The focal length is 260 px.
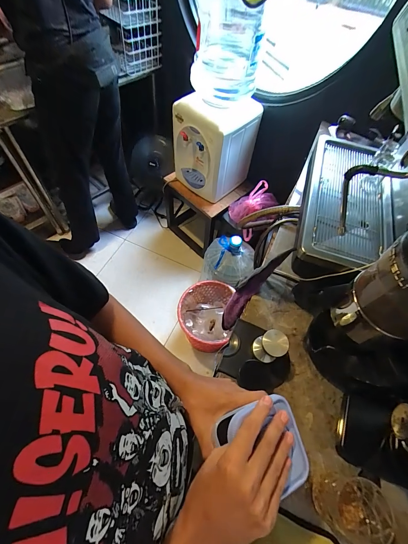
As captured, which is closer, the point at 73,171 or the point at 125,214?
the point at 73,171

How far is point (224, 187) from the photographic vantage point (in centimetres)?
144.3

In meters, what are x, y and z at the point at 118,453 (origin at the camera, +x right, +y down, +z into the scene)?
(-0.068, 0.143, 0.208)

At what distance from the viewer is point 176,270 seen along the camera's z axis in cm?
170.9

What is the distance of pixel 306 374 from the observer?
0.572 meters

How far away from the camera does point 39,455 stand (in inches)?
6.04

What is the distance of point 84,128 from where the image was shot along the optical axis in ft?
3.639

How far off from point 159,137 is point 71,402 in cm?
172.3

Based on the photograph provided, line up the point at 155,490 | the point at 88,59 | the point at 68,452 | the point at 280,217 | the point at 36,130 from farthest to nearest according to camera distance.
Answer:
1. the point at 36,130
2. the point at 88,59
3. the point at 280,217
4. the point at 155,490
5. the point at 68,452

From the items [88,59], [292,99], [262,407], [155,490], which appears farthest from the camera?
[292,99]

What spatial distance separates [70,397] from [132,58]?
1560mm

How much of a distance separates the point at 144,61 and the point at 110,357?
5.156 feet

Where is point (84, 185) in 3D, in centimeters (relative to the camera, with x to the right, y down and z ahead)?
(-68.6, -49.7, 151.4)

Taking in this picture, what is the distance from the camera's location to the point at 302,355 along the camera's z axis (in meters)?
0.593

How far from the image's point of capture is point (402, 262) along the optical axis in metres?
0.336

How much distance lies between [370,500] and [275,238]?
1.930 feet

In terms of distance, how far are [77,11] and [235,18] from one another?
516 millimetres

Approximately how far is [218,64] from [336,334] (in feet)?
3.228

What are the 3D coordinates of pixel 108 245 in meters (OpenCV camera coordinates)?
(-0.632, -0.172, 1.742)

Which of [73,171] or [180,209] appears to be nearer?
[73,171]

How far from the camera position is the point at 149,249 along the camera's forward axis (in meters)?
1.847

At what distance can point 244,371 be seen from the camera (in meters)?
0.555

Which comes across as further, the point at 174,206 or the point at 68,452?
the point at 174,206
